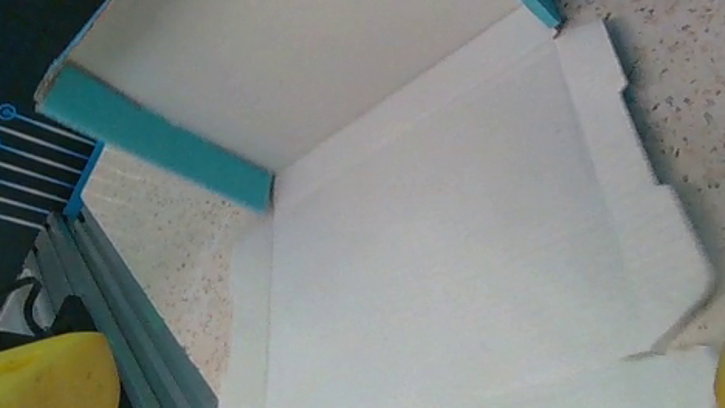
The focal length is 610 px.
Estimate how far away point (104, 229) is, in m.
0.550
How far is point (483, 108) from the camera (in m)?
0.265
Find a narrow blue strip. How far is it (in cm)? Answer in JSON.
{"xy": [79, 101], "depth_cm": 28.8}
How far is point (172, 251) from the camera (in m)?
0.430
